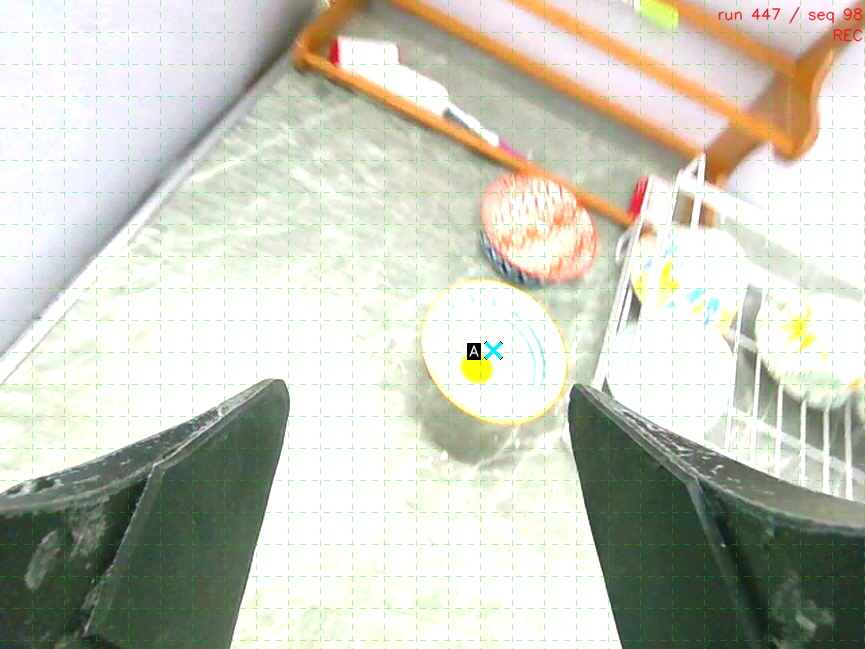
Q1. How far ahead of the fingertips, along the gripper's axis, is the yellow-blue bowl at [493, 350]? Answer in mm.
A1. ~209 millimetres

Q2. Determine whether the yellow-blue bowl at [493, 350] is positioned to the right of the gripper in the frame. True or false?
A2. true

